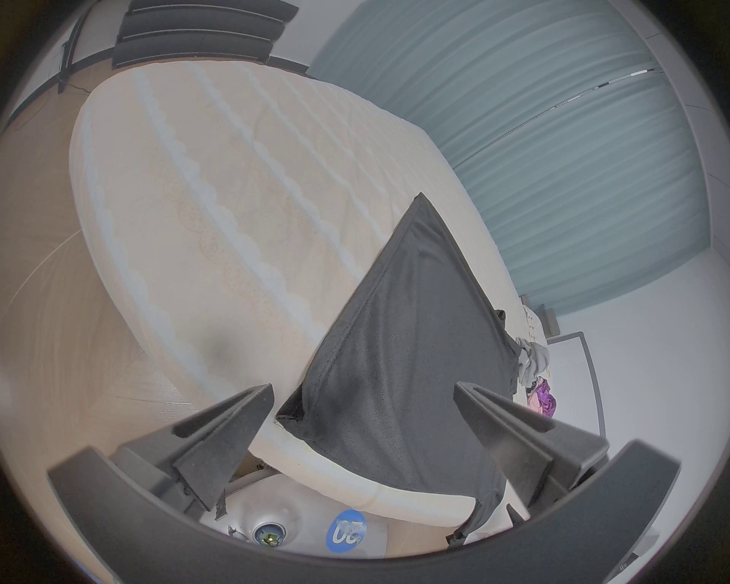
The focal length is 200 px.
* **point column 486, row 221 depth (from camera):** 136.5cm
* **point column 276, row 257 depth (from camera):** 14.3cm
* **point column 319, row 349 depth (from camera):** 14.5cm
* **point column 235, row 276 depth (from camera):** 11.9cm
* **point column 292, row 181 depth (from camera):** 17.5cm
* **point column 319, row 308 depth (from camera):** 15.7cm
